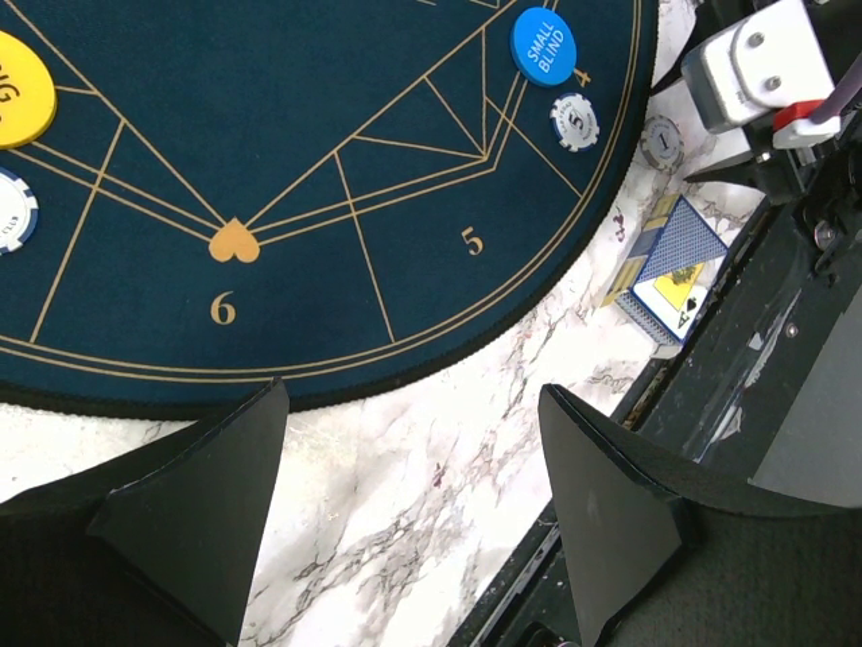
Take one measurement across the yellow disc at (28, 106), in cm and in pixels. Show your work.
Real size: about 4.0 cm
Opposite edges: (28, 47), (28, 142)
Size in pixels = 142 - 47 = 95 px
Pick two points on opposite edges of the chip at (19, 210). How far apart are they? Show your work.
Real size: about 3.0 cm
Opposite edges: (19, 178), (19, 247)
Size in pixels = 247 - 178 = 69 px
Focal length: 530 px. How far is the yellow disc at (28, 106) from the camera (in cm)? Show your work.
Distance = focal length * real size / size in pixels = 530 * 4.0 / 95 = 22.3 cm
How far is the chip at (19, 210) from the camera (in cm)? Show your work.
Distance = focal length * real size / size in pixels = 530 * 3.0 / 69 = 23.0 cm
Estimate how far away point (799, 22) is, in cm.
22.1
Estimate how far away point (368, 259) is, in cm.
29.5
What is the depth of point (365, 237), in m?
0.29
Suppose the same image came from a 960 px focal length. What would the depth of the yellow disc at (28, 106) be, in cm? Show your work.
Distance = focal length * real size / size in pixels = 960 * 4.0 / 95 = 40.4 cm
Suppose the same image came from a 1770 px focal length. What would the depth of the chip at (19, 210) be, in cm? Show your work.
Distance = focal length * real size / size in pixels = 1770 * 3.0 / 69 = 77.0 cm
